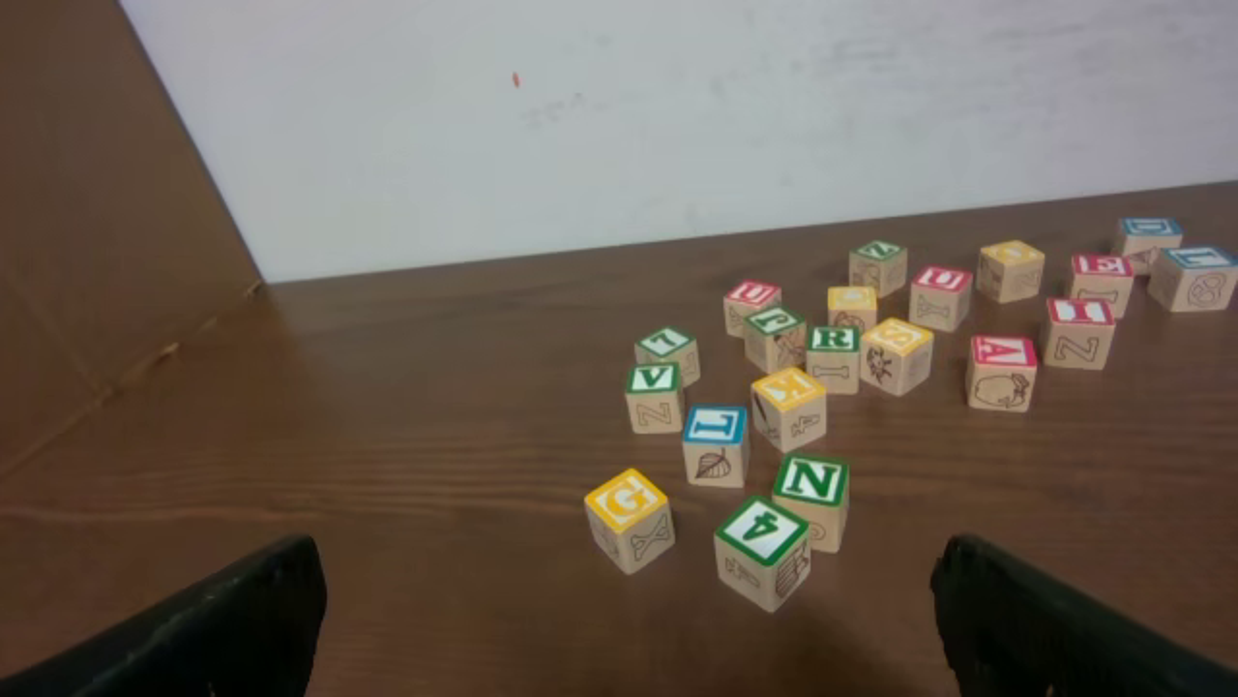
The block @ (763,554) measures 4.2 cm across.
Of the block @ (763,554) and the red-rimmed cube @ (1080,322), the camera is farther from the red-rimmed cube.
